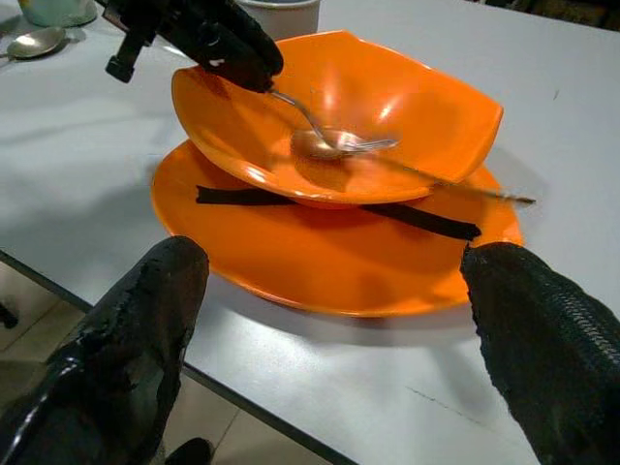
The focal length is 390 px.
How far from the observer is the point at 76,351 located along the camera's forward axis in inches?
2.22

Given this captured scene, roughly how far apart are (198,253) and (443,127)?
0.214 metres

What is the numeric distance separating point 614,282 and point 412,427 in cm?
15.5

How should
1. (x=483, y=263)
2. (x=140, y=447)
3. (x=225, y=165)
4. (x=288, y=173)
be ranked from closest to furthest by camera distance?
1. (x=140, y=447)
2. (x=483, y=263)
3. (x=225, y=165)
4. (x=288, y=173)

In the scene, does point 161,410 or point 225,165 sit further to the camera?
point 225,165

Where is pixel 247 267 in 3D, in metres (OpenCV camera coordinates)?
(-0.032, 0.021, 0.203)

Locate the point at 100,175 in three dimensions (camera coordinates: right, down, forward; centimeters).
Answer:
(-14.0, -3.5, 26.2)

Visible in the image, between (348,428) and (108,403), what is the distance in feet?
0.424

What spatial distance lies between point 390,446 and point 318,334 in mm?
57

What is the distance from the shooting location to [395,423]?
0.548ft

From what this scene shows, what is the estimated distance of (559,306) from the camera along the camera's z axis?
0.067 metres

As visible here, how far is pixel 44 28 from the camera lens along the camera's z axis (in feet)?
1.367

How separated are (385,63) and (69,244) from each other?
24.4 centimetres

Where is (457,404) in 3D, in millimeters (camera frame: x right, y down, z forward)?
(66, 78, 174)

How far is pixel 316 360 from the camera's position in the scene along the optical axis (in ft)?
0.601

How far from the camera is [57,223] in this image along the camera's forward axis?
23.4 centimetres

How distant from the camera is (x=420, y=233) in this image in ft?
0.761

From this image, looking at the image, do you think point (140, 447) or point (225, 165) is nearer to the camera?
point (140, 447)

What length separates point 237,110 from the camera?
0.259 meters

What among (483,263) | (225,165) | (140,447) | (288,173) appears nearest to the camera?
(140,447)

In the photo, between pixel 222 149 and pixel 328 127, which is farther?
pixel 328 127

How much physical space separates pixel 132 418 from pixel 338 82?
0.909 feet

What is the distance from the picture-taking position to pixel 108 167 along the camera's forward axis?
0.268 m
